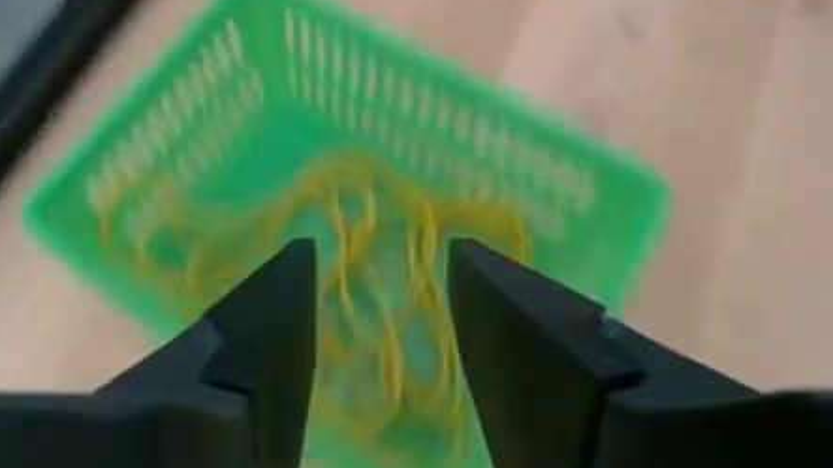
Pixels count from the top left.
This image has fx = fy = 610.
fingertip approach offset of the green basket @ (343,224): 0.105 m.
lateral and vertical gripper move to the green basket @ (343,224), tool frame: Left: 0.005 m, then down: 0.038 m.
